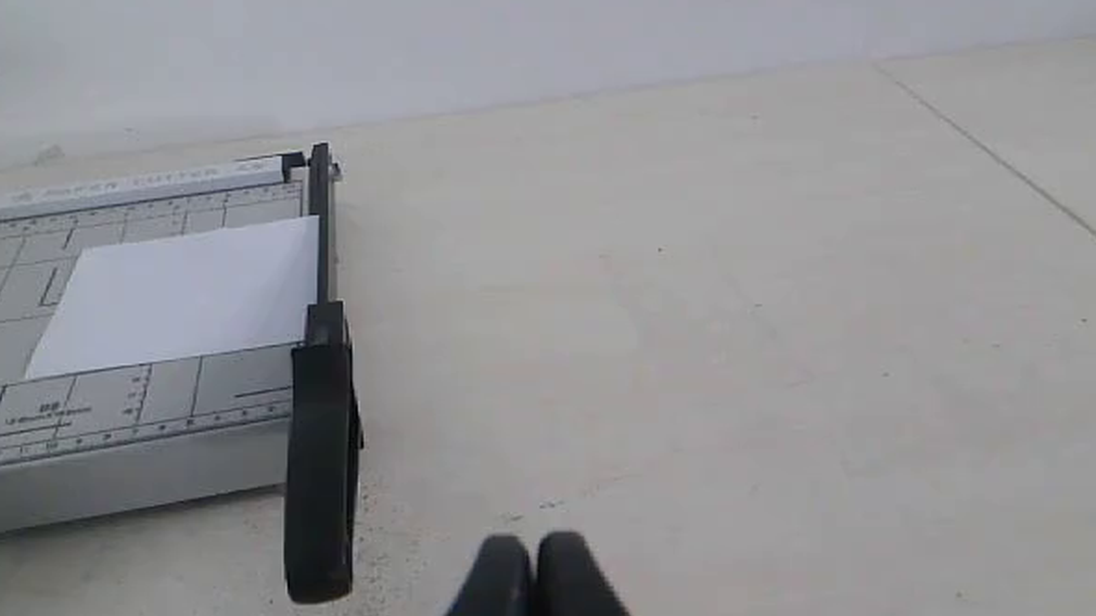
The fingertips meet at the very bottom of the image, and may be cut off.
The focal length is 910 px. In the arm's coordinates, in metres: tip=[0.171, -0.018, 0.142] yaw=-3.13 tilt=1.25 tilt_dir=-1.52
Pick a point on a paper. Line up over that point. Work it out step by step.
Paper: pixel (225, 290)
Going straight down, the gripper lands: below the image
Error right in the image ~ -0.152 m
Error up in the image ~ 0.274 m
Image right, in the arm's axes = (cos(yaw), sin(yaw)) = (cos(-3.13), sin(-3.13)) = (-1.000, -0.012)
Image up, in the arm's axes = (-sin(yaw), cos(yaw)) = (0.012, -1.000)
Move = error right * image right + error up * image up = -0.152 * (-1.000, -0.012) + 0.274 * (0.012, -1.000) = (0.155, -0.272) m
New position = tip + move = (0.171, -0.018) + (0.155, -0.272) = (0.326, -0.290) m
Distance to move = sqrt(0.155**2 + (-0.272)**2) = 0.313 m
Lined up already (within 0.02 m)? 0.313 >= 0.02, so no
